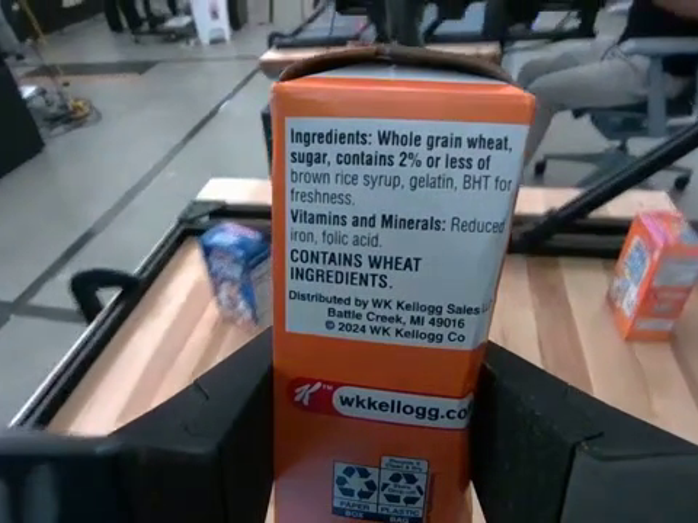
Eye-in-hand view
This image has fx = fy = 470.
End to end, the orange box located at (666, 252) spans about 139 mm.
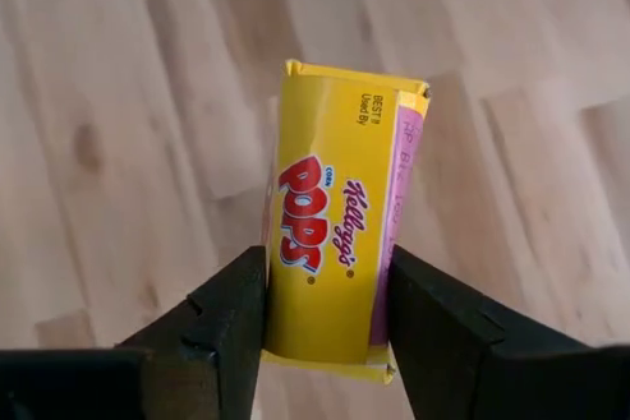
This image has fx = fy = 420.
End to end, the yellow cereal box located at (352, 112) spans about 67 mm.
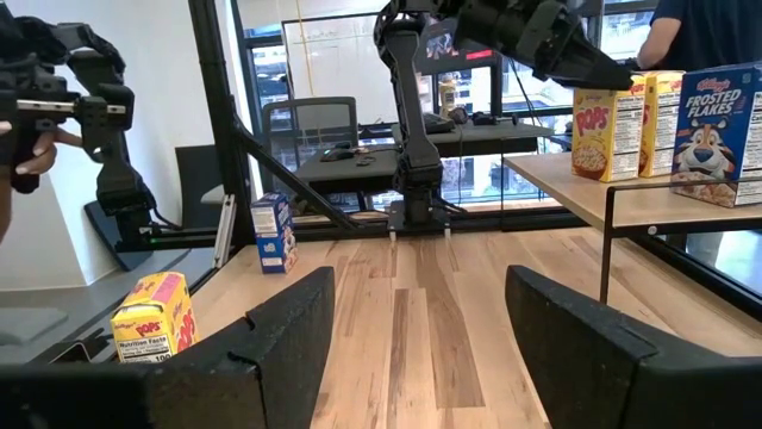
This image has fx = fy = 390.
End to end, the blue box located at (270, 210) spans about 134 mm.
